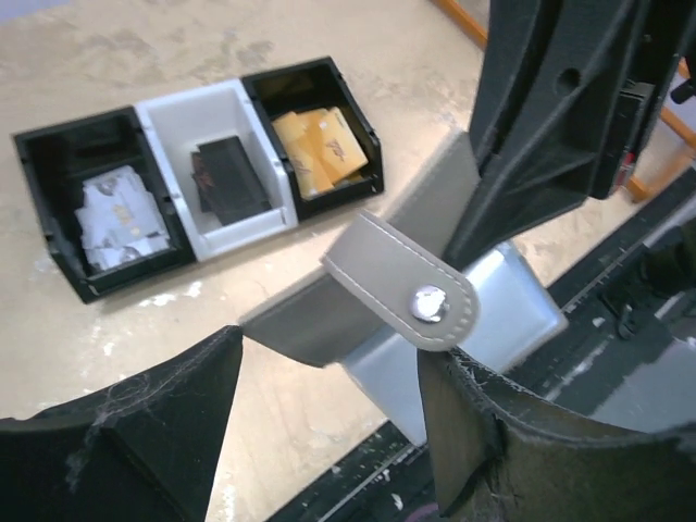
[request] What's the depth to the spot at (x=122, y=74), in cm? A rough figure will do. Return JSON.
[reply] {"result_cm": 56}
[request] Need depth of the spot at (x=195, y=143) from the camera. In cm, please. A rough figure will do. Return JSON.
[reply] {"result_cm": 53}
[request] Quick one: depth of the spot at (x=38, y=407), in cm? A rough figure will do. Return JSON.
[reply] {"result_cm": 42}
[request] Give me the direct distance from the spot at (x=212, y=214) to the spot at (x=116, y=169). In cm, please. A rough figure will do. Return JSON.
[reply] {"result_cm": 13}
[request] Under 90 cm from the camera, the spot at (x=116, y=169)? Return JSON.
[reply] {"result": true}
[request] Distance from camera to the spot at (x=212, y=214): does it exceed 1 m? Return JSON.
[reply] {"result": false}
